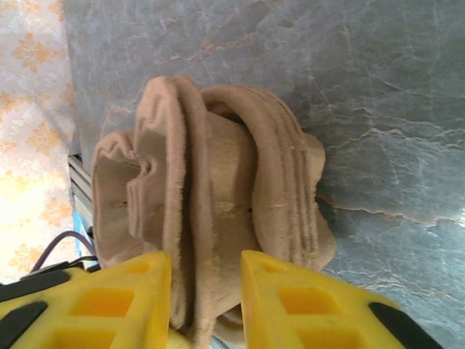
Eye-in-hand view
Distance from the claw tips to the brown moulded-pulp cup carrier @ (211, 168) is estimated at 2.9 cm.
